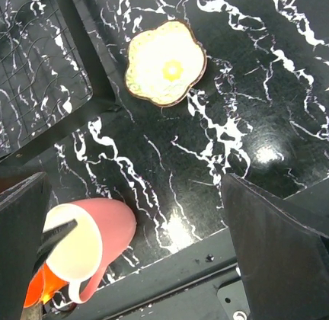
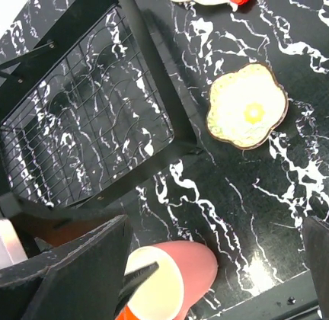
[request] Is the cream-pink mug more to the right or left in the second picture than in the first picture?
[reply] right
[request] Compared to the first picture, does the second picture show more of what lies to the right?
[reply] no
